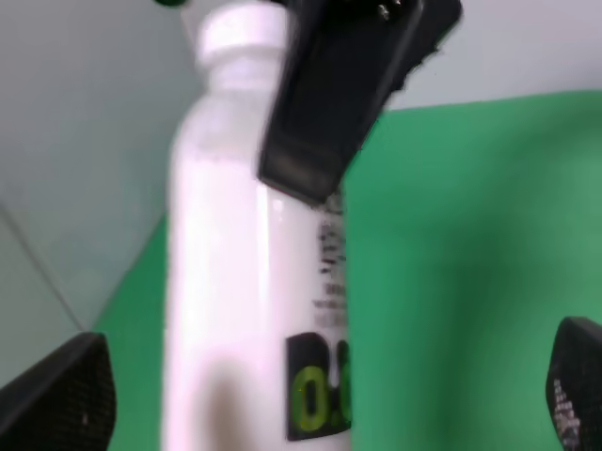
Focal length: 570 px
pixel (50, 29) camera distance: 54.3 cm
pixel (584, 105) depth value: 61.2 cm
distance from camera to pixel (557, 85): 64.3 cm
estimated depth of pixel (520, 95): 65.8 cm
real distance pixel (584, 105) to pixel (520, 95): 7.2 cm
